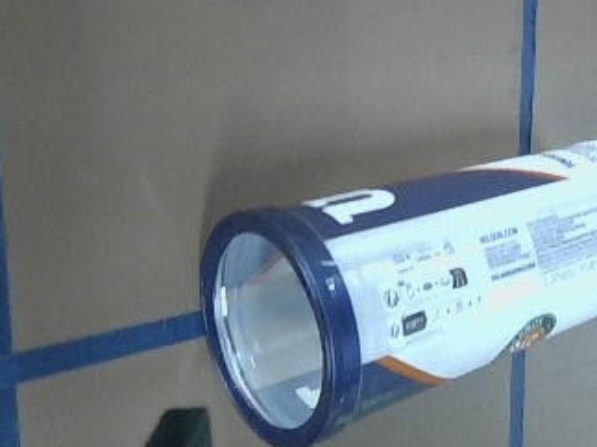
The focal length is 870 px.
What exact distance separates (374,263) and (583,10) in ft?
0.710

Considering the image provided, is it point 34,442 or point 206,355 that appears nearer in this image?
point 34,442

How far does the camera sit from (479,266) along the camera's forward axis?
0.287m

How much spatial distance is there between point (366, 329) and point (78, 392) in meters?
0.098

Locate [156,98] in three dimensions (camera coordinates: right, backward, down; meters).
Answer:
(-0.046, -0.289, -0.041)

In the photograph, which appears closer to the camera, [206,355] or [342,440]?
[206,355]

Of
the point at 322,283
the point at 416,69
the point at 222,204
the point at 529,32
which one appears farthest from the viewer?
the point at 529,32

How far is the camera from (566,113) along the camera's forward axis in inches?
16.23

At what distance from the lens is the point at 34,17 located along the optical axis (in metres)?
0.263

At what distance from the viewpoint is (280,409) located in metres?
0.286

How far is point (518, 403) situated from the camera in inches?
16.73

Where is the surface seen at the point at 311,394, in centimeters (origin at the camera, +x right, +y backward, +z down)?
(0.4, -27.6, 5.4)

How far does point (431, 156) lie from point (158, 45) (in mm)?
131

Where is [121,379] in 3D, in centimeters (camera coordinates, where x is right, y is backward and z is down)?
(-5.8, -29.8, 5.2)

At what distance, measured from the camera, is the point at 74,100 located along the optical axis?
0.274m

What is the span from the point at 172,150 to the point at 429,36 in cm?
12.3

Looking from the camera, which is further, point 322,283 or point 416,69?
point 416,69

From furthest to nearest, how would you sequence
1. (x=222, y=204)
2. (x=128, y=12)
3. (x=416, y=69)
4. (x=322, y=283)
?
(x=416, y=69) → (x=222, y=204) → (x=128, y=12) → (x=322, y=283)

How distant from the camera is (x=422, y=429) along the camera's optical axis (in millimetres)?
387

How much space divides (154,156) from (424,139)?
121 millimetres

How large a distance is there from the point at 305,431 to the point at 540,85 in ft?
0.699

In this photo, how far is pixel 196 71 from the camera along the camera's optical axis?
29.6cm

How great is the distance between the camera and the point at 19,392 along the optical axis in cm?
27.9
